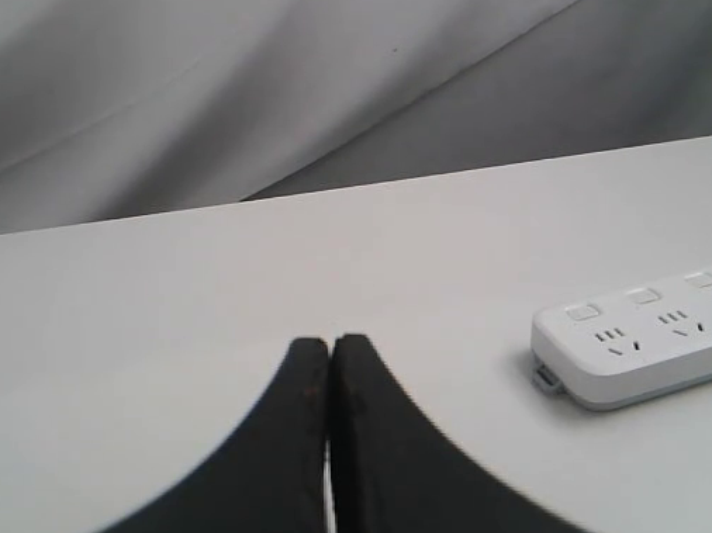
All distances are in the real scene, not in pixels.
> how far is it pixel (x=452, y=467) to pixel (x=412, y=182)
62.0 centimetres
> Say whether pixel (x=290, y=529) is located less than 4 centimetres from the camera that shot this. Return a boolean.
False
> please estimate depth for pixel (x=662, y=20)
98.4 centimetres
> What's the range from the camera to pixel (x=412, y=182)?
68.6 centimetres
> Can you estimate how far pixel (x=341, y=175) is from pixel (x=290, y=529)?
91.6 centimetres
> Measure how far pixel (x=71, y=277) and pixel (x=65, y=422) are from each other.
18.7 centimetres
